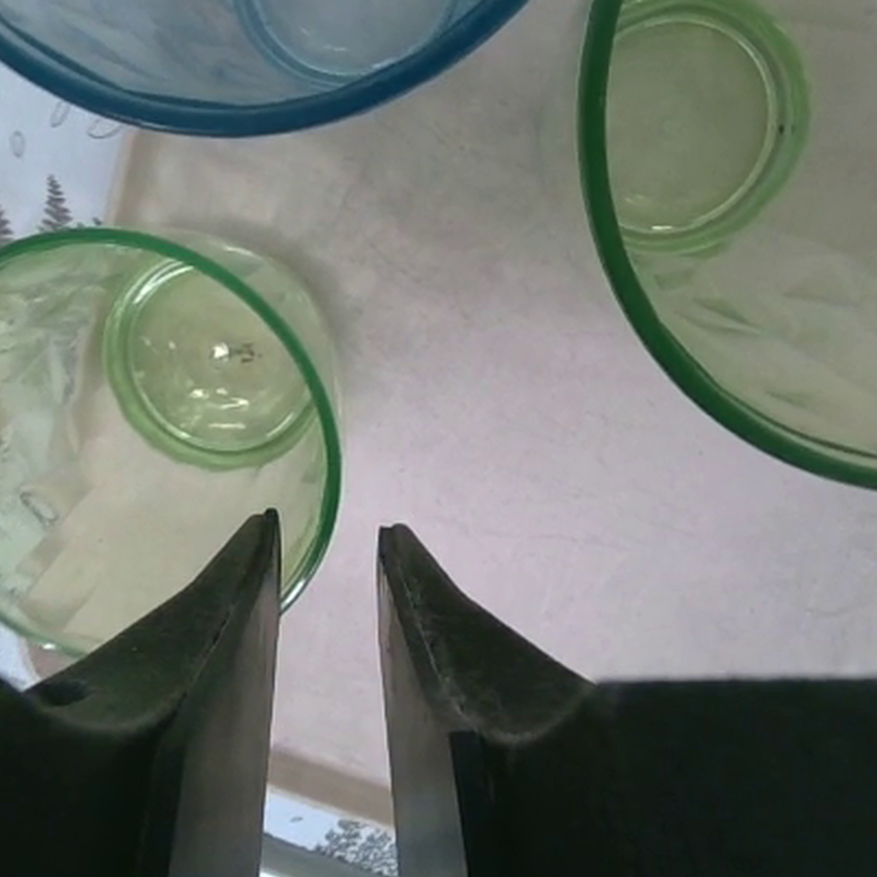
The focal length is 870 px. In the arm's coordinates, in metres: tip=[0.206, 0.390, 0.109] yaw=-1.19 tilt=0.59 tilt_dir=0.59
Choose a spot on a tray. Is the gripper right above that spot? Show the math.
Tray: at (508, 519)
Going straight down, the gripper lands at: (380, 401)
Offset right in the picture ~ 0.037 m
Offset up in the picture ~ -0.033 m
Picture right, in the arm's axes = (cos(yaw), sin(yaw)) = (cos(-1.19), sin(-1.19)) = (0.372, -0.928)
Picture up, in the arm's axes = (-sin(yaw), cos(yaw)) = (0.928, 0.372)
Move = offset right * picture right + offset up * picture up = 0.037 * (0.372, -0.928) + (-0.033) * (0.928, 0.372) = (-0.017, -0.047) m
Target = tip + move = (0.206, 0.390) + (-0.017, -0.047) = (0.189, 0.343) m
Distance to move = sqrt((-0.017)**2 + (-0.047)**2) = 0.050 m
Lined up (within 0.02 m)? 0.050 >= 0.02, so no
